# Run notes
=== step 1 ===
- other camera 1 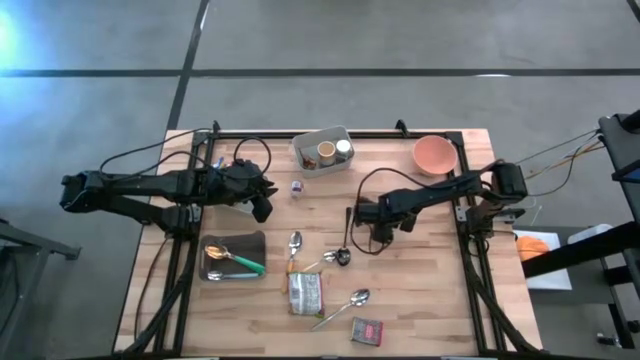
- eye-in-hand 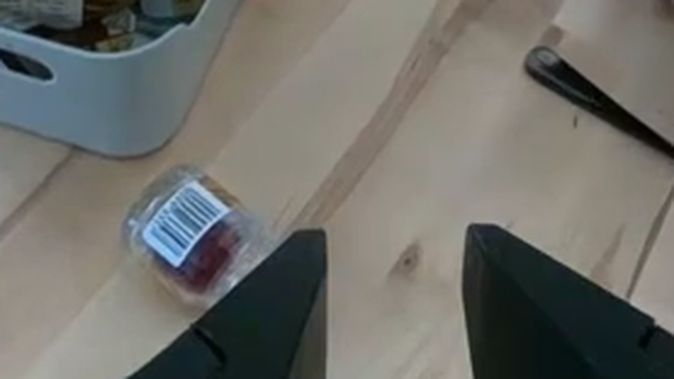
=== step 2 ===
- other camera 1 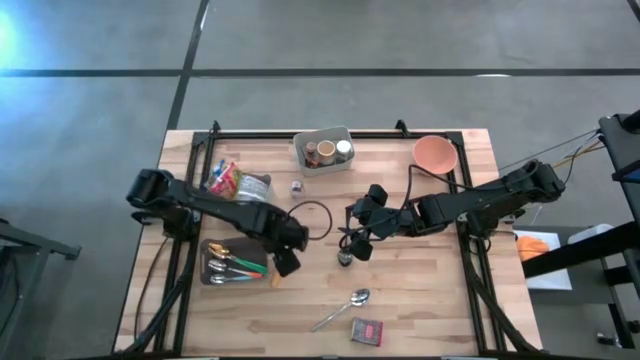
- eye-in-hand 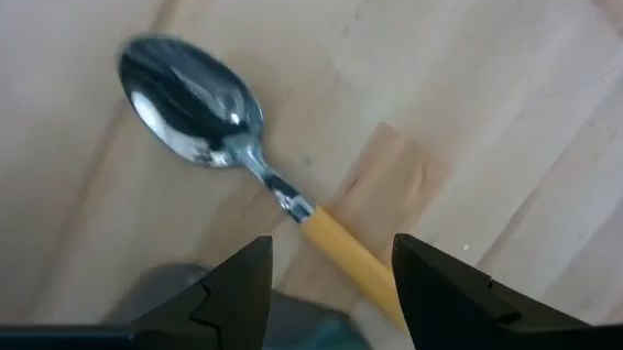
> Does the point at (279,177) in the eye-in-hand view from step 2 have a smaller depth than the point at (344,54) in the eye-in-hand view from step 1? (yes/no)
yes
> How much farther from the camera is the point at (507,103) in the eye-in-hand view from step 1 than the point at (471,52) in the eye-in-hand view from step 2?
0.207 m
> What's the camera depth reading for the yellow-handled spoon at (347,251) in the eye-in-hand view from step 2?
approx. 0.167 m
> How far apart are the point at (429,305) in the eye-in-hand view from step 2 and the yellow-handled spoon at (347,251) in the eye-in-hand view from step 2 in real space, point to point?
approx. 0.087 m
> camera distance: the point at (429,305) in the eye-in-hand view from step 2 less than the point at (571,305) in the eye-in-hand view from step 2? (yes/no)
yes
